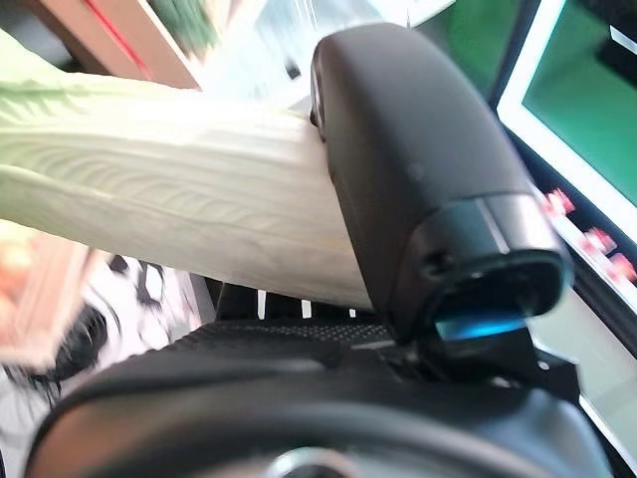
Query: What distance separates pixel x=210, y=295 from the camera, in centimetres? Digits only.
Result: 171.2
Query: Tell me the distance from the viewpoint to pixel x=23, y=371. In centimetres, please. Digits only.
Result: 71.2
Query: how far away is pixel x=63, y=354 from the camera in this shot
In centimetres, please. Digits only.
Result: 80.7
